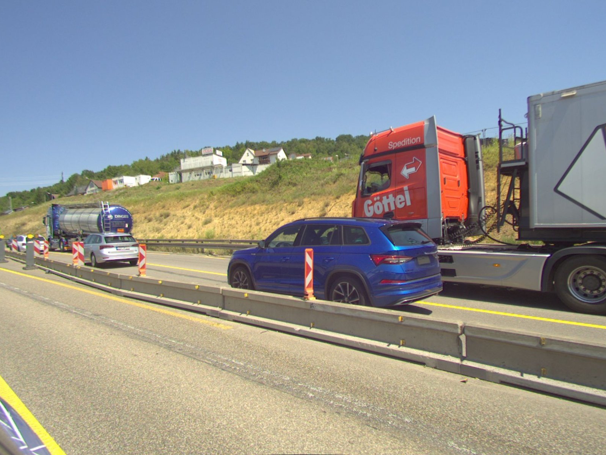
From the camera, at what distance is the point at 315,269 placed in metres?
5.34

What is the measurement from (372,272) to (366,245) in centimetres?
43

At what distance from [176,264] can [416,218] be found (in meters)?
13.8

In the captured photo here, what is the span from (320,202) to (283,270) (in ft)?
65.0

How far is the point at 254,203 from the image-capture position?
110 feet

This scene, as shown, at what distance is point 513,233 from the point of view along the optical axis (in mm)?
7678

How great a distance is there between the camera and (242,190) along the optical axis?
123 ft

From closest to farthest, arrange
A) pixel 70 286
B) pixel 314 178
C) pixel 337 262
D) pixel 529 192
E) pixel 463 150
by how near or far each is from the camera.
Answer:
pixel 337 262 < pixel 529 192 < pixel 463 150 < pixel 70 286 < pixel 314 178

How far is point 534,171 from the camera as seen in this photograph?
26.4ft

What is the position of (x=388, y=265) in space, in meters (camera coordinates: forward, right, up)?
(5.39, 1.22, -0.54)

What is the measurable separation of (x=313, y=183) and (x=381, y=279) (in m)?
25.4

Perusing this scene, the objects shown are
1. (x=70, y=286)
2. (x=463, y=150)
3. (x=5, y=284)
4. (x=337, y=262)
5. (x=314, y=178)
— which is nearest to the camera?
(x=337, y=262)

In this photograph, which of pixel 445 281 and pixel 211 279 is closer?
pixel 445 281

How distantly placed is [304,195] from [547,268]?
902 inches

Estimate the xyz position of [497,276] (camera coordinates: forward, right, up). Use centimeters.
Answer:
(711, 369, -90)

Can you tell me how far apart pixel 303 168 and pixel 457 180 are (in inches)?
1165

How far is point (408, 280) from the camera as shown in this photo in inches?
206

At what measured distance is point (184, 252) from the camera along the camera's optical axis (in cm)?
2520

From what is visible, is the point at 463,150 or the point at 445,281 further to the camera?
the point at 463,150

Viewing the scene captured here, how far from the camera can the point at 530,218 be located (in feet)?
22.7

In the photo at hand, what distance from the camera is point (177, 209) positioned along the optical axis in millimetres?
44435

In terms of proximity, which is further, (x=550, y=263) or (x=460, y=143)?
(x=460, y=143)

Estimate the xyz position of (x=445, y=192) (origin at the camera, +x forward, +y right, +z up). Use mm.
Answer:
(7815, 2953, 702)
